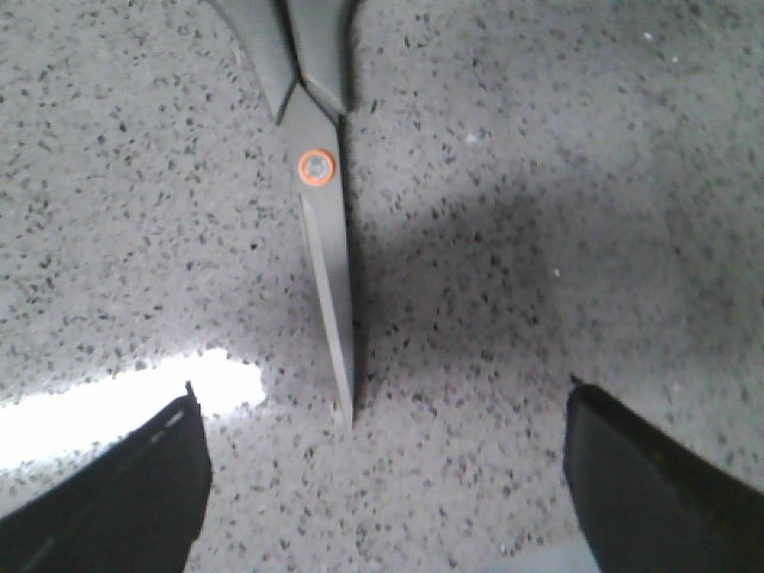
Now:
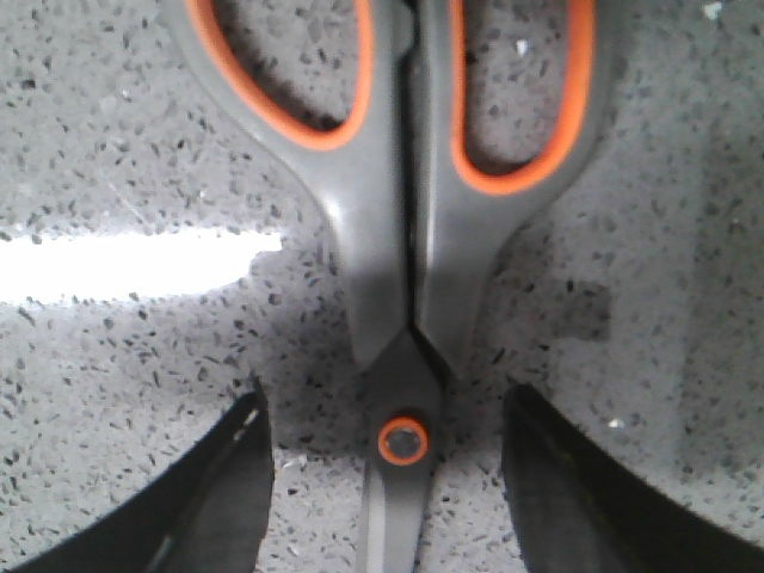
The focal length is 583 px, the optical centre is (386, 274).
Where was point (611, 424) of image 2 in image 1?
[469, 139]
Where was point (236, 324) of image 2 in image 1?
[185, 118]
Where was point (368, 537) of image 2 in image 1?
[311, 256]
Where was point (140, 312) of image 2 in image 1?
[116, 123]
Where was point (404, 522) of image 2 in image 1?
[333, 234]
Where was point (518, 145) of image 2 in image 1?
out of view
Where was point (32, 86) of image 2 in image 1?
out of view
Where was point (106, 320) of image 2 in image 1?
[95, 134]
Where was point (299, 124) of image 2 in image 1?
out of view
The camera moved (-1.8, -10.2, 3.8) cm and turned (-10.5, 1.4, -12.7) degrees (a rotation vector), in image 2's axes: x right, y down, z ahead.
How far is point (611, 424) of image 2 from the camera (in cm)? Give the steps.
Same point in image 1: (469, 139)
Lens distortion: small
Without the rotation = (469, 139) rotated by (10.5, -1.4, 12.7) degrees = (500, 44)
Parallax in y = 44 − 424 = -380 px
Pixels from centre = 44 − 274 = -230 px
Depth = (focal length × move down − pixels from centre × move ahead) ÷ parallax = (583 × (-10.2) − (-230) × 3.8) ÷ (-380) = (-5946.6 − (-874)) ÷ (-380) = -5072.6 ÷ (-380) = 13.3 cm
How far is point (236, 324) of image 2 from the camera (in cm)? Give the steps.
Same point in image 1: (185, 118)
Lens distortion: small
Without the rotation = (185, 118) rotated by (10.5, -1.4, 12.7) degrees = (208, -52)
Parallax in y = -52 − 324 = -376 px
Pixels from centre = -52 − 274 = -326 px
Depth = (focal length × move down − pixels from centre × move ahead) ÷ parallax = (583 × (-10.2) − (-326) × 3.8) ÷ (-376) = (-5946.6 − (-1238.8)) ÷ (-376) = -4707.8 ÷ (-376) = 12.5 cm
